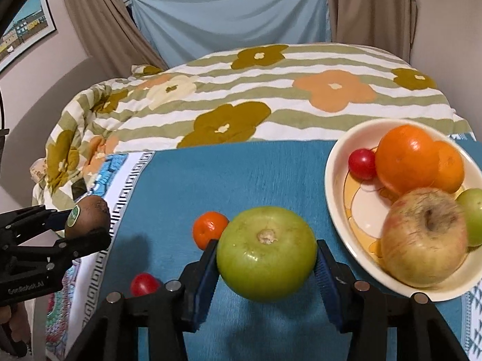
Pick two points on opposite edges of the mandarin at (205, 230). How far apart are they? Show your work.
True span ~ 3.5 cm
Edges: (193, 240), (224, 215)
Apparent span = sqrt((224 - 193)**2 + (240 - 215)**2) = 40 px
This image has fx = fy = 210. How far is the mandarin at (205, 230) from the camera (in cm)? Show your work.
Distance from the camera = focal length * true span / apparent span = 210 * 3.5 / 40 = 18.4 cm
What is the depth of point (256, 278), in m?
0.09
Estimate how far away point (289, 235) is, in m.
0.10
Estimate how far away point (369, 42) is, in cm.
94.2
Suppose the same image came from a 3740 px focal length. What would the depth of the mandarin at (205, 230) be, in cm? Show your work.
Distance from the camera = focal length * true span / apparent span = 3740 * 3.5 / 40 = 327.2 cm
